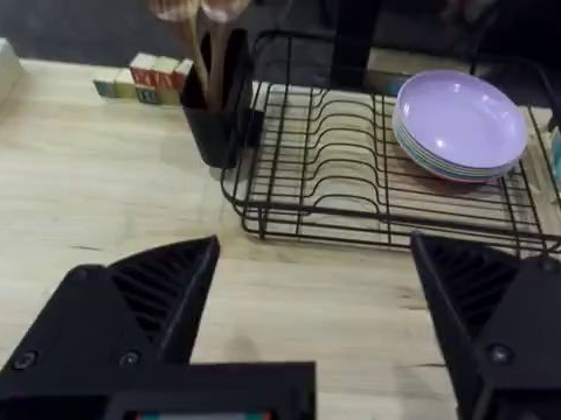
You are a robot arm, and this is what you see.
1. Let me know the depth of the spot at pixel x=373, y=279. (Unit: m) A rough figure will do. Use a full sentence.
The estimated depth of the spot at pixel x=373, y=279 from the camera is 0.48m.
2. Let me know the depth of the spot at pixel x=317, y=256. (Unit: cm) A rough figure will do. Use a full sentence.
From the lens, the spot at pixel x=317, y=256 is about 50cm away.
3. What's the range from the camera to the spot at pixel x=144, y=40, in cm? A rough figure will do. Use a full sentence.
The spot at pixel x=144, y=40 has a depth from the camera of 194cm.
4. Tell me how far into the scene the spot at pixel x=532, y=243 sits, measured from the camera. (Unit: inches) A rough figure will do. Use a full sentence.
Seen from the camera, the spot at pixel x=532, y=243 lies at a depth of 20in.
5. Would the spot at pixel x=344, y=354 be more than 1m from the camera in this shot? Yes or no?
No
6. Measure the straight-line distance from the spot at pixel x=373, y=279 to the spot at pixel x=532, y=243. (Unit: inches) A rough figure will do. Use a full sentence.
Measured in 3D, the distance from the spot at pixel x=373, y=279 to the spot at pixel x=532, y=243 is 8in.
